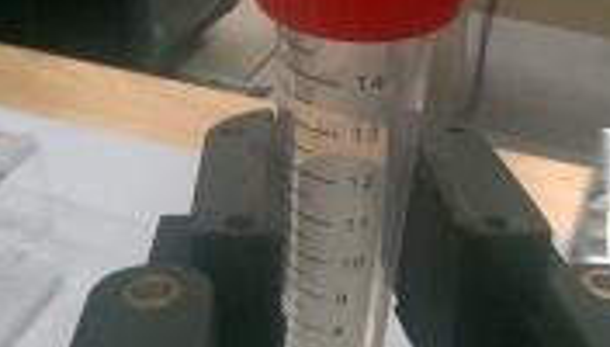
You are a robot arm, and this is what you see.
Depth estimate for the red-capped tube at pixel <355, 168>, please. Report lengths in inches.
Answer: 3.2 in
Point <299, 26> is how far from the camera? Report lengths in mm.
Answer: 70 mm
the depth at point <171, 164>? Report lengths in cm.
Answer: 38.8 cm
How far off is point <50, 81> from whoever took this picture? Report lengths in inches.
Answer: 19.5 in
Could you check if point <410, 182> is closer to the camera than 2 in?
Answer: Nope
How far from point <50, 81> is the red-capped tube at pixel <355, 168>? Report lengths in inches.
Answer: 17.8 in
